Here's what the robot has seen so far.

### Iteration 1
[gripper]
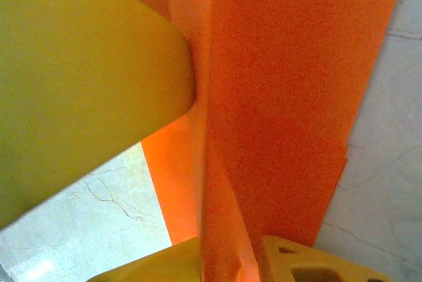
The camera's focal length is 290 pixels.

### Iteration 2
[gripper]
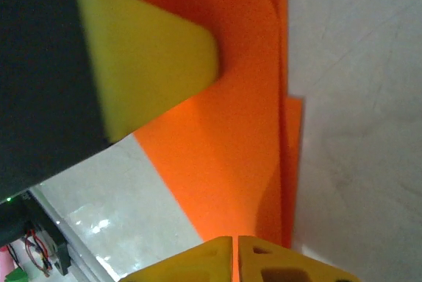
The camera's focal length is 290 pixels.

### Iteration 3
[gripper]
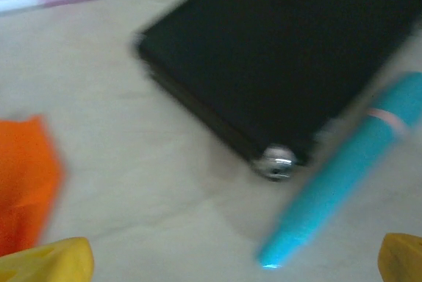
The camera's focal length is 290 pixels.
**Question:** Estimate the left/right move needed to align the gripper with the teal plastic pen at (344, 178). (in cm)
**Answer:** right: 9.5

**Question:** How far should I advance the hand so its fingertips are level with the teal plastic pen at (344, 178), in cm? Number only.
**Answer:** 13.9

